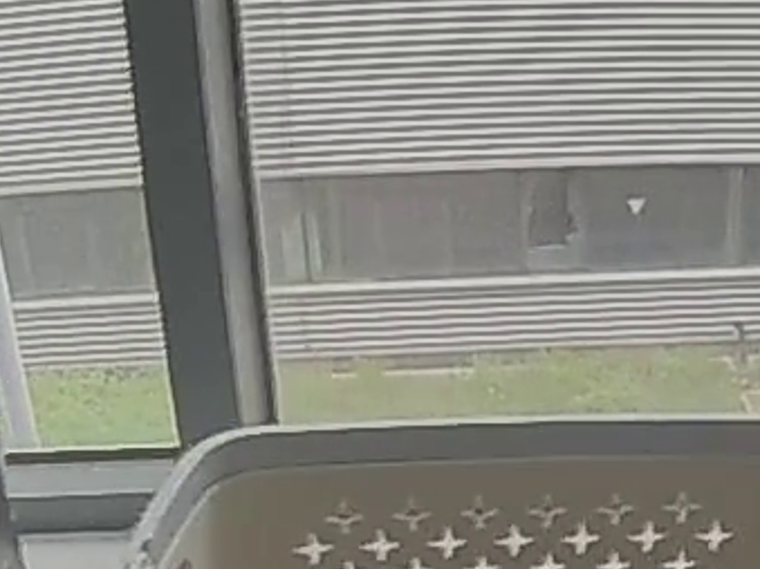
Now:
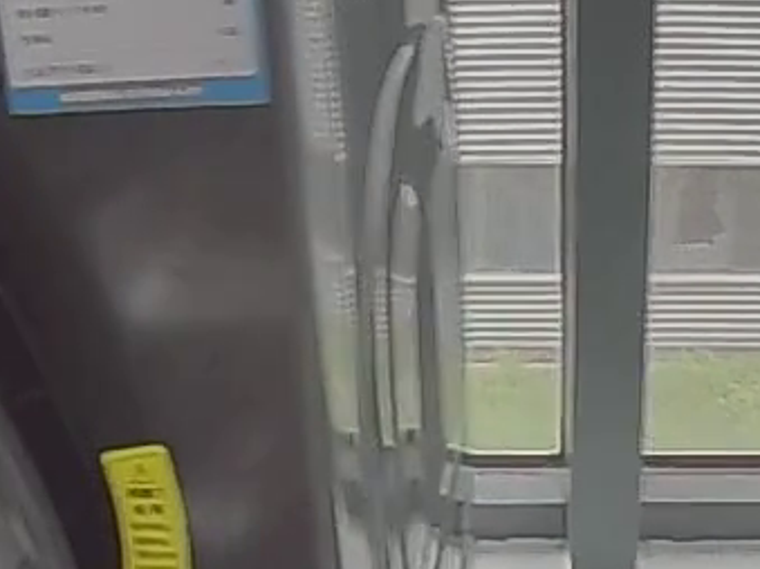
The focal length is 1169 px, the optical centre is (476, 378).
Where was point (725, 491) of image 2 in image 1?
hidden
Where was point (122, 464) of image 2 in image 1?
out of view
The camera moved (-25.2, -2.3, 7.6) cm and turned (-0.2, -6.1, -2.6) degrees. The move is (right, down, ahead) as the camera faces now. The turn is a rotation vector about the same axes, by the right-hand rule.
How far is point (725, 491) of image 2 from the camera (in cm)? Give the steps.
In image 1: hidden, so can't triangulate
Depth by eye ~ 114.5 cm
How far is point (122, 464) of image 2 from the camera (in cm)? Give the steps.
In image 1: out of view, so can't triangulate
Depth by eye ~ 31.4 cm
